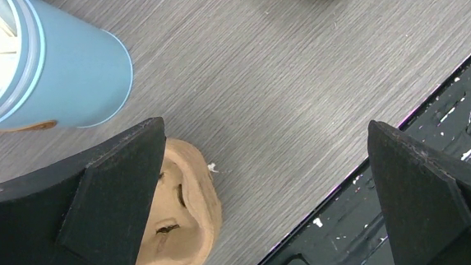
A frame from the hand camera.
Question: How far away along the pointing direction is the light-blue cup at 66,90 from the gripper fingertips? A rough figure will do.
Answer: Estimated 9 centimetres.

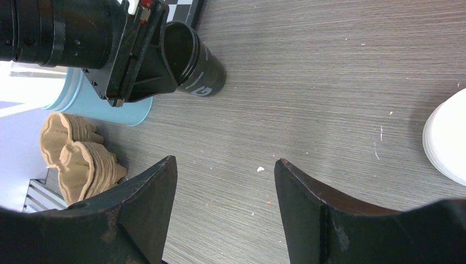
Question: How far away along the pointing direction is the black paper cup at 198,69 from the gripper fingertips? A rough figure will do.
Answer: Estimated 18 centimetres.

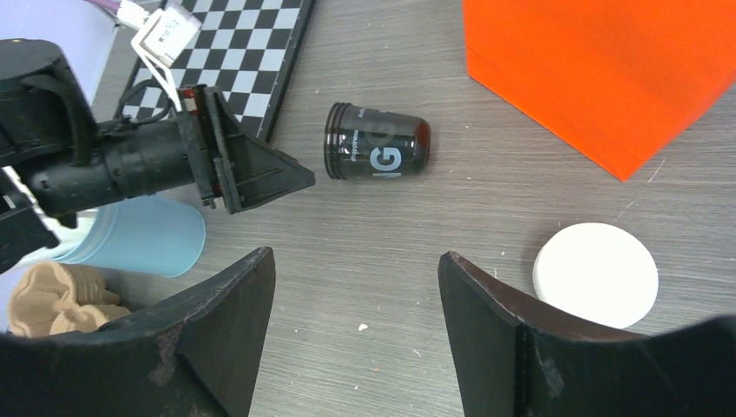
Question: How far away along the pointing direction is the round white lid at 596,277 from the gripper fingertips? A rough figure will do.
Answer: Estimated 8 centimetres.

